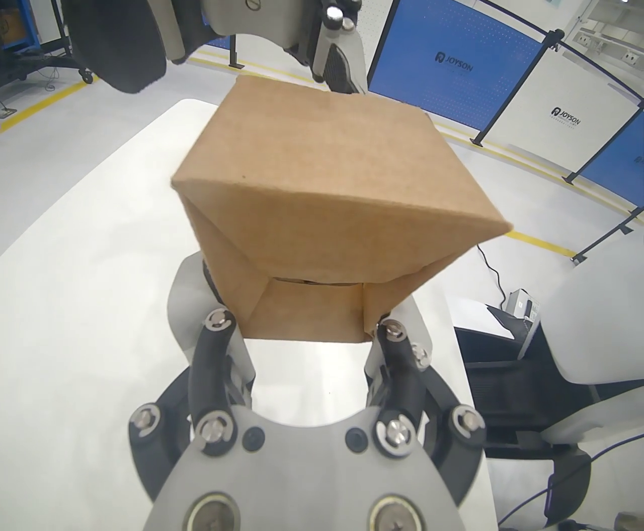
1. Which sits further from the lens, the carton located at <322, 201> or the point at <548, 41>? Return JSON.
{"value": "point at <548, 41>"}
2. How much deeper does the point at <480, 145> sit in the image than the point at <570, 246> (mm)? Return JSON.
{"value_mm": 869}
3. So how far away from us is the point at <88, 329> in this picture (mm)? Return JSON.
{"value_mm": 231}
